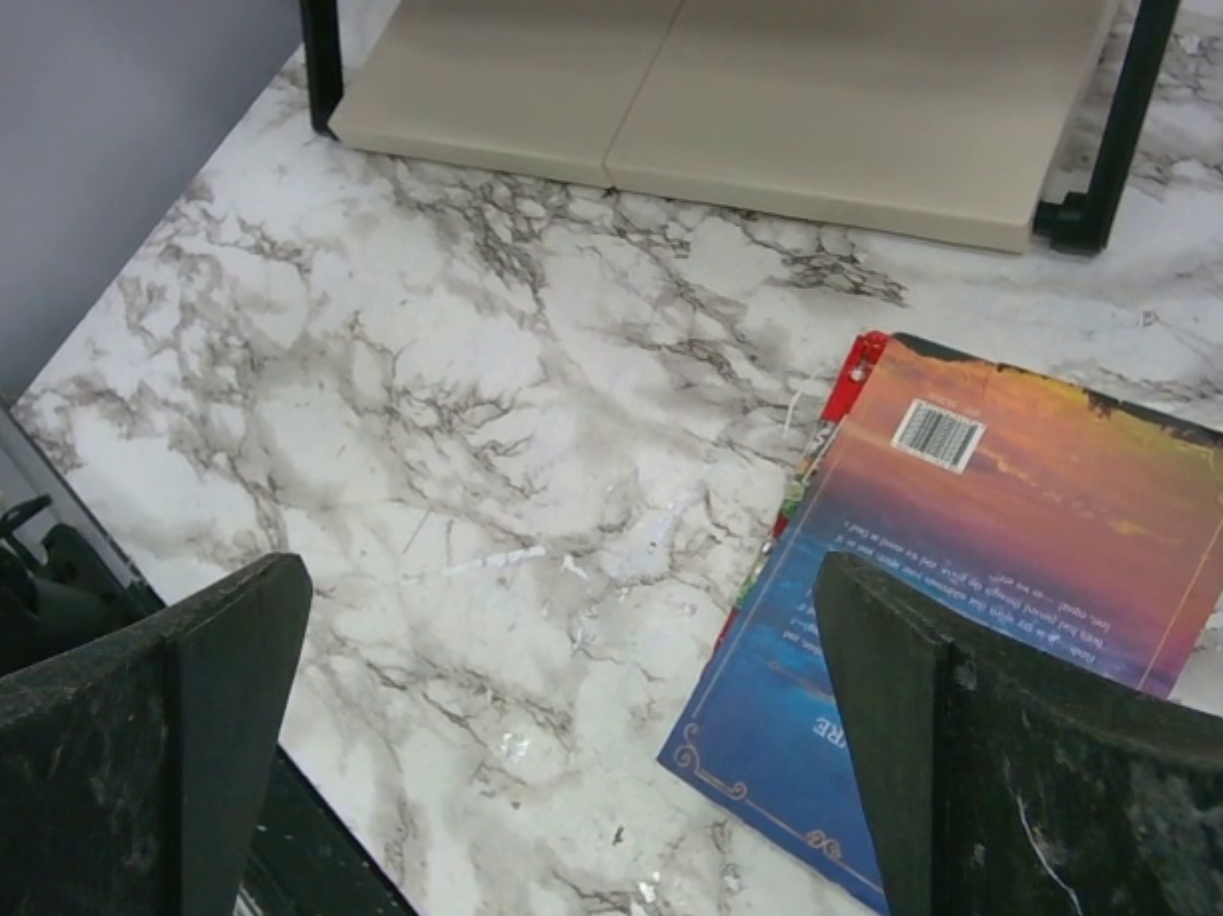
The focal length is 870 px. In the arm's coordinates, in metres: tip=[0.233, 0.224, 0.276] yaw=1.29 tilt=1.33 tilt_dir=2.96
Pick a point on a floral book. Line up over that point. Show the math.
Floral book: pixel (1059, 506)
Spot straight below the gripper: (791, 725)
Offset right in the image ≈ 0.109 m
Offset up in the image ≈ 0.072 m
Image right, in the arm's axes = (cos(yaw), sin(yaw)) = (cos(1.29), sin(1.29)) = (0.277, 0.961)
Image up, in the arm's axes = (-sin(yaw), cos(yaw)) = (-0.961, 0.277)
Move = offset right × image right + offset up × image up = 0.109 × (0.277, 0.961) + 0.072 × (-0.961, 0.277) = (-0.039, 0.125) m
Goal = tip + move = (0.233, 0.224) + (-0.039, 0.125) = (0.194, 0.349) m
Distance to move = √((-0.039)² + 0.125²) = 0.131 m
Already lined up (within 0.02 m)? 0.131 ≥ 0.02, so no
